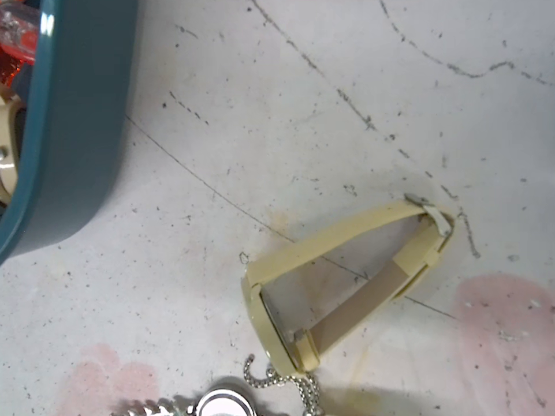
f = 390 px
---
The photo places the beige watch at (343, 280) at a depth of 15.9 centimeters.
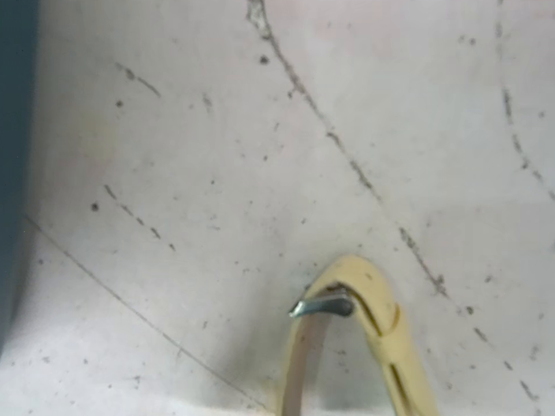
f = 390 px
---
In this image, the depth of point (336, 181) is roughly 9.0 centimeters.
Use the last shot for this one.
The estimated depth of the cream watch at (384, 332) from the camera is 9.6 centimeters.
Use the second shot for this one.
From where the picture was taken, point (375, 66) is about 8.4 centimeters away.
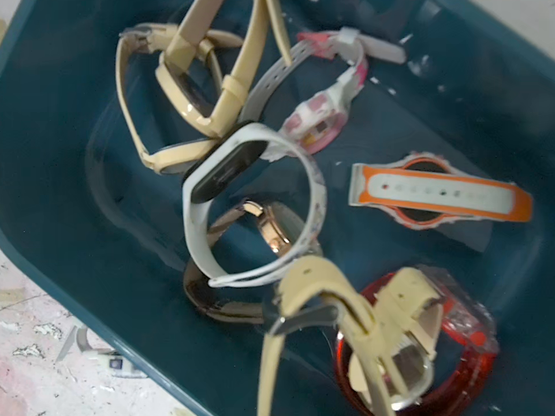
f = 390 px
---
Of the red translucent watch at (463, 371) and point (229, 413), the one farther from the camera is the red translucent watch at (463, 371).
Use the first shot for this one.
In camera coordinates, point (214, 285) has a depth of 16.5 centimeters.
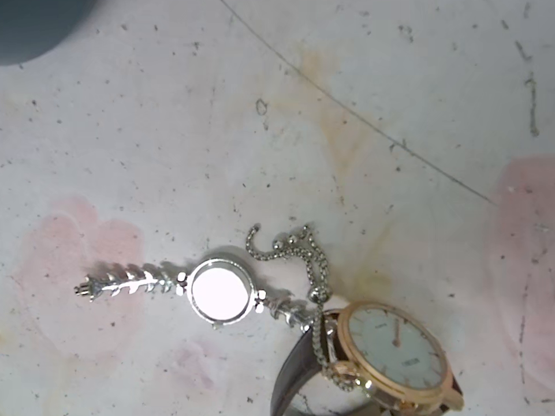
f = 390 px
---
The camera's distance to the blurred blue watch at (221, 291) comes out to 14.5 centimeters.
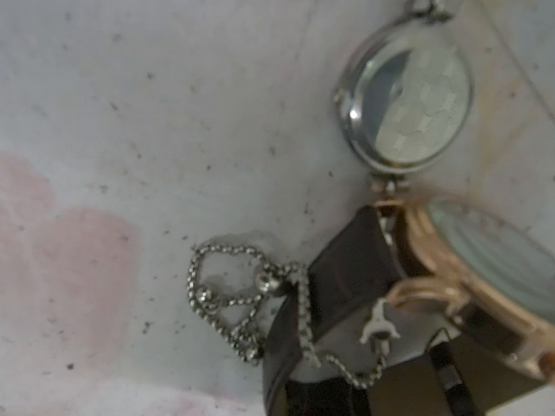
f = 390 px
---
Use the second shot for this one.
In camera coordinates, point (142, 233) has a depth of 9.2 centimeters.
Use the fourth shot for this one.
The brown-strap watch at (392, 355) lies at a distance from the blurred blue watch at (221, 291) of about 6.3 centimeters.
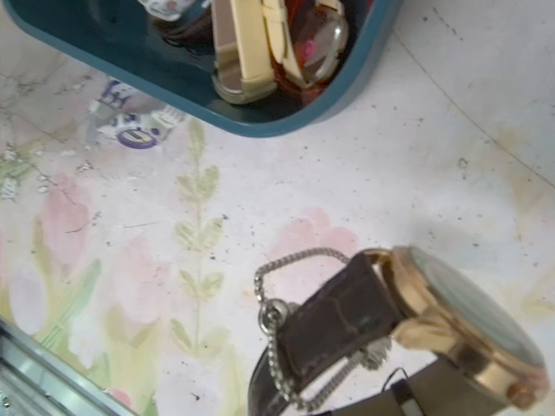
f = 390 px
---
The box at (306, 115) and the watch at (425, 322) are 10.3 centimeters apart.
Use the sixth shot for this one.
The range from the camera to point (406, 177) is 21.2 centimeters.
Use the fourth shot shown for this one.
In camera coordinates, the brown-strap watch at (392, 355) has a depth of 12.8 centimeters.
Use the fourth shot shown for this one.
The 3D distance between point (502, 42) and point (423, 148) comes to 3.7 centimeters.
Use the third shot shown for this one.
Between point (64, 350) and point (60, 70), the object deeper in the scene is point (64, 350).
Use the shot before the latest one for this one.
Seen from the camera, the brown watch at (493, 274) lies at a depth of 7.2 centimeters.
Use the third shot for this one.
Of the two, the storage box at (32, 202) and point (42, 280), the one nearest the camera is point (42, 280).
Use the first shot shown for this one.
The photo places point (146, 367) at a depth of 17.0 centimeters.
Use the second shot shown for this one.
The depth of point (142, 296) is 9.6 centimeters.
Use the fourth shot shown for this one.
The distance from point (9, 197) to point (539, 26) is 19.3 centimeters.
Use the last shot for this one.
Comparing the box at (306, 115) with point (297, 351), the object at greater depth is the box at (306, 115).
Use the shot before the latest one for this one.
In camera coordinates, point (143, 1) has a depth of 6.9 centimeters.
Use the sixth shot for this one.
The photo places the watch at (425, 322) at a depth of 7.7 centimeters.
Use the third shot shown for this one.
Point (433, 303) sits 14.9 centimeters from the camera.
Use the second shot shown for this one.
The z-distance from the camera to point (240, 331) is 9.9 centimeters.
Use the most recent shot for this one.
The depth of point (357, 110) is 22.0 centimeters.
